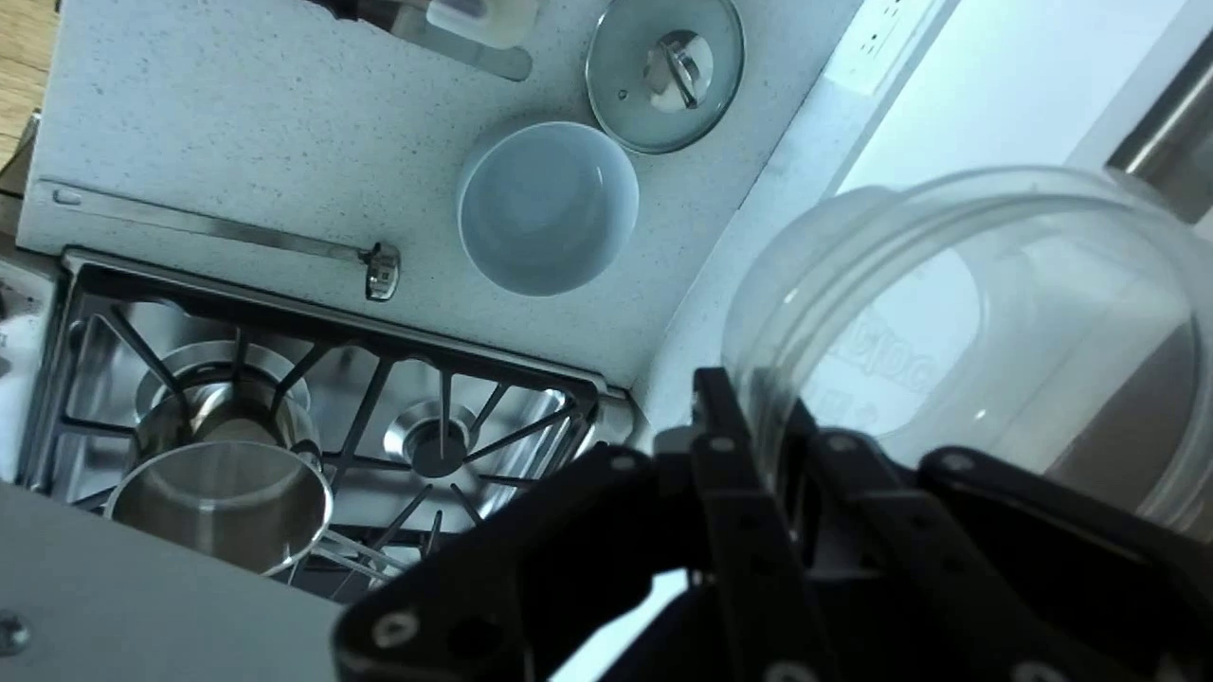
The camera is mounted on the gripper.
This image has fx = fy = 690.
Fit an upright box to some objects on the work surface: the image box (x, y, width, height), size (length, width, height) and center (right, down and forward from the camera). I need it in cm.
- metal ladle: [36, 181, 364, 121], [27.2, 5.2, 4.1], [-32.1, -9.2, 60.2] cm

